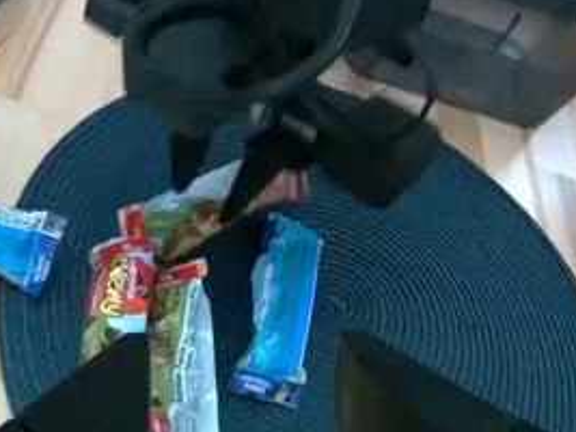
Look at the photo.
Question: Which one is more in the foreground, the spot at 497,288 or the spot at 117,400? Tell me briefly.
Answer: Should be the spot at 117,400.

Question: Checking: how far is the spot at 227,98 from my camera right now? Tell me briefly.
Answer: Estimated at 276 mm.

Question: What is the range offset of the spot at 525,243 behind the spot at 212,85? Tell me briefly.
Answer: Roughly 241 mm.

